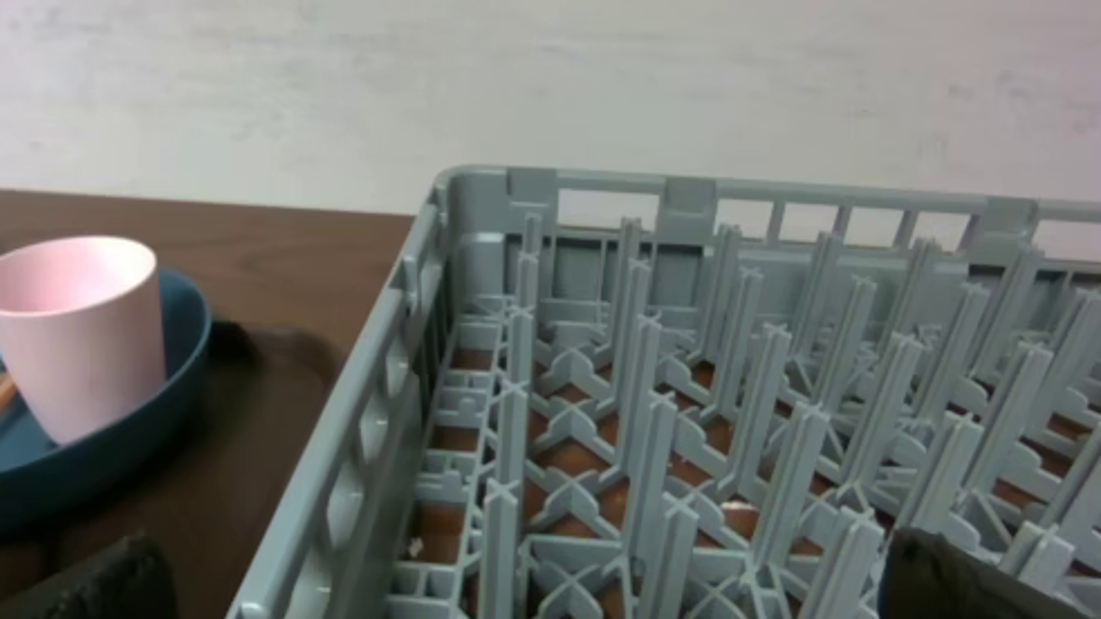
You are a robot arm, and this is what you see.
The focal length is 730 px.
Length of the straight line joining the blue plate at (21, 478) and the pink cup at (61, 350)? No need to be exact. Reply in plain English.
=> The vector from the blue plate at (21, 478) to the pink cup at (61, 350) has a length of 2 in.
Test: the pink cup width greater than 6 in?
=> No.
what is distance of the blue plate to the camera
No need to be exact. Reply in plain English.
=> The blue plate is at a depth of 11 in.
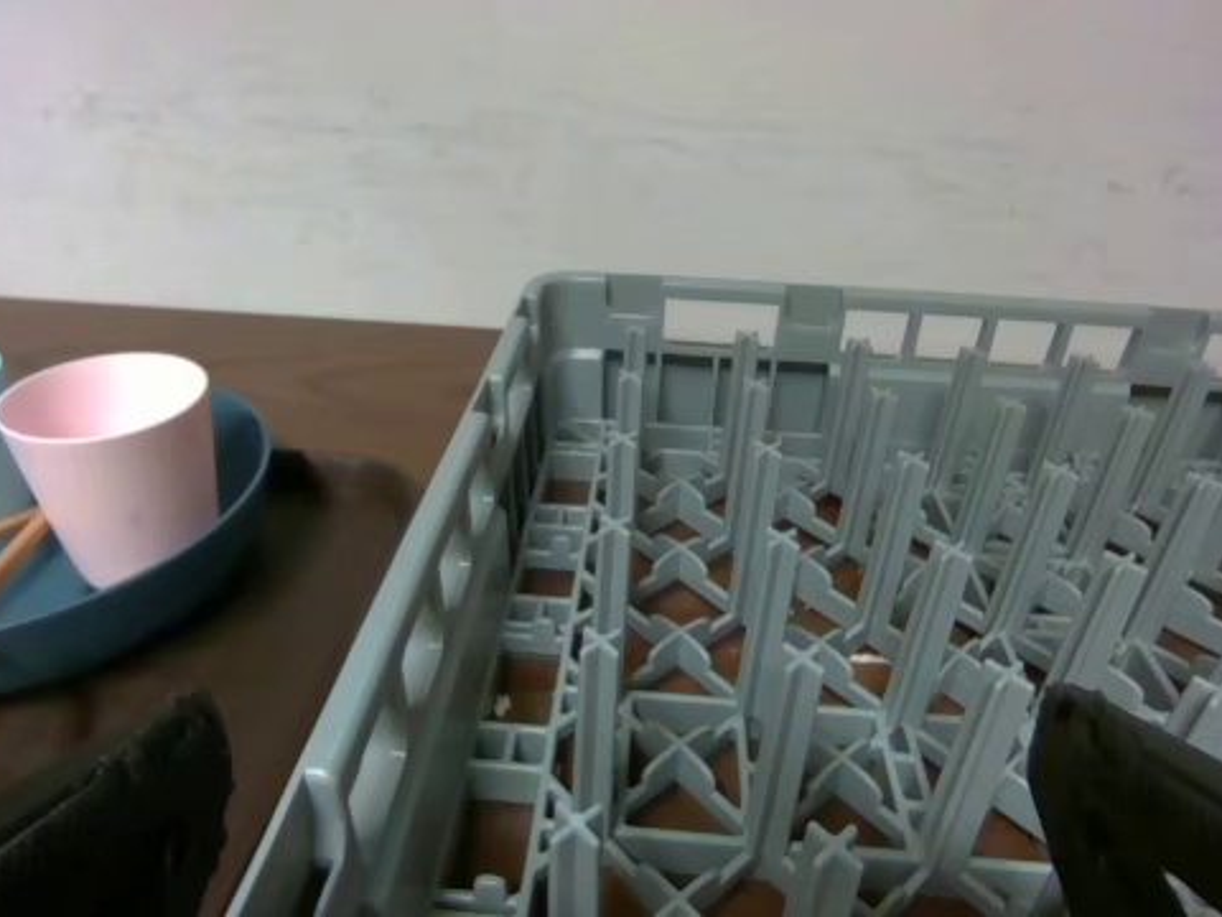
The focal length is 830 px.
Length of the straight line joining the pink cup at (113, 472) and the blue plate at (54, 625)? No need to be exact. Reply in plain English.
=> The vector from the pink cup at (113, 472) to the blue plate at (54, 625) has a length of 2 in.
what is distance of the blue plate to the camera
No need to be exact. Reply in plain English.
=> The blue plate is at a depth of 11 in.
